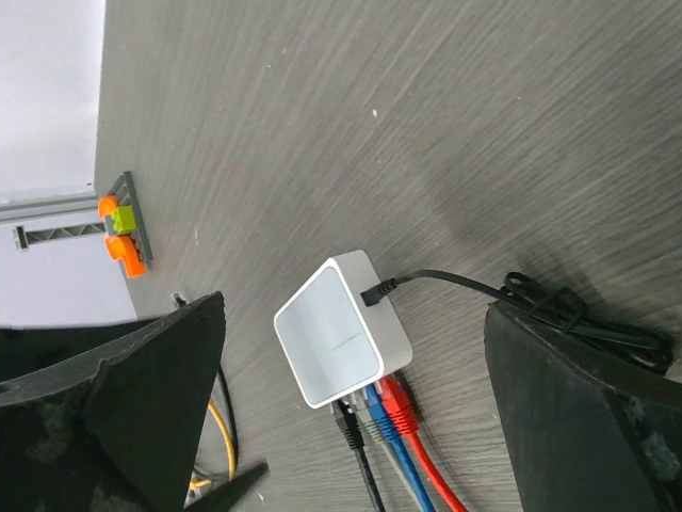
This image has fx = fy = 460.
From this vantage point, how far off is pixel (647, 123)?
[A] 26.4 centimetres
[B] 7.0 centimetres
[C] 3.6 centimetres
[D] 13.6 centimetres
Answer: D
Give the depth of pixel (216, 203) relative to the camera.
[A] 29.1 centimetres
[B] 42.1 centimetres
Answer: B
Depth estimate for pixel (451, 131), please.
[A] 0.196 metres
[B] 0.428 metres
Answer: A
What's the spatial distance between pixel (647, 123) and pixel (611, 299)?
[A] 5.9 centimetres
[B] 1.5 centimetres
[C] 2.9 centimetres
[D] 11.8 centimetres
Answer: A
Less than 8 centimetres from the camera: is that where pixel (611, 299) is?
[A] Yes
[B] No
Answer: B
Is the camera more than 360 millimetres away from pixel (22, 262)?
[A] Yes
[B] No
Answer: A
